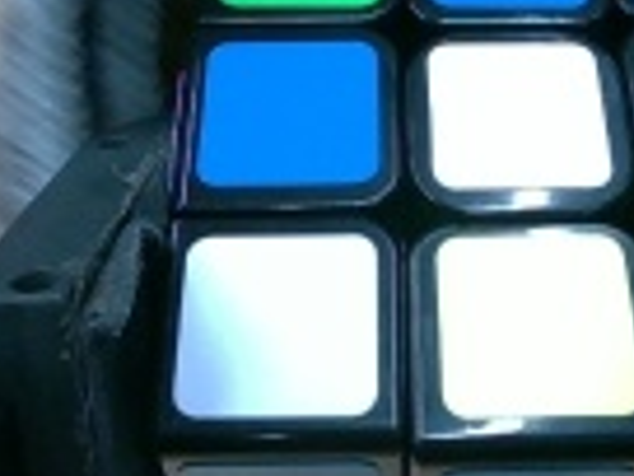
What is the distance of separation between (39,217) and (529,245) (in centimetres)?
4.0

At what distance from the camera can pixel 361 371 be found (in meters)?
0.079

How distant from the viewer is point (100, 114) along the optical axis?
0.127 m

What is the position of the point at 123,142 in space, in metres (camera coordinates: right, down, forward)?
(-0.018, -0.009, 0.101)

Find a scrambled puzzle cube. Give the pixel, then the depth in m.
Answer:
(515,189), 0.086 m

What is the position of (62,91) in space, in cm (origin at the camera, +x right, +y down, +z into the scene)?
(-3.0, -1.8, 12.4)

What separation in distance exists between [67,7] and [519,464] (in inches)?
2.96

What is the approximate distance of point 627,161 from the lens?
87 millimetres

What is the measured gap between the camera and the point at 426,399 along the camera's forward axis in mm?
78

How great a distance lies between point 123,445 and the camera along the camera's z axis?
0.081 metres

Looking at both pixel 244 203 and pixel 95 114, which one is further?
pixel 95 114

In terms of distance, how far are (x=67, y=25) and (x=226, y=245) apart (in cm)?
4.8

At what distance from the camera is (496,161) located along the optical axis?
8.8 centimetres

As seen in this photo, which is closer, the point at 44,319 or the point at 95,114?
the point at 44,319

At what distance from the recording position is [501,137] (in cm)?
8.9

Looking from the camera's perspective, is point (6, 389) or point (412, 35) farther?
point (412, 35)

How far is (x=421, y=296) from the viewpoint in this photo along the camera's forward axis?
82 millimetres
